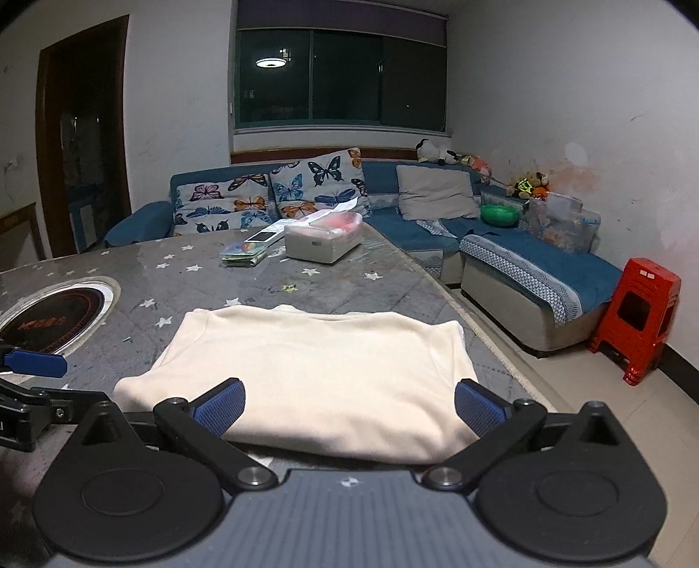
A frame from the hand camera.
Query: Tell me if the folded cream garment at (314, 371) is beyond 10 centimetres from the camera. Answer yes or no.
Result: yes
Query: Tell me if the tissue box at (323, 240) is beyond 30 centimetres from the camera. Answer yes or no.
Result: yes
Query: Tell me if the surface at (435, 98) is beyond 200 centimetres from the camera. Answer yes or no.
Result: yes
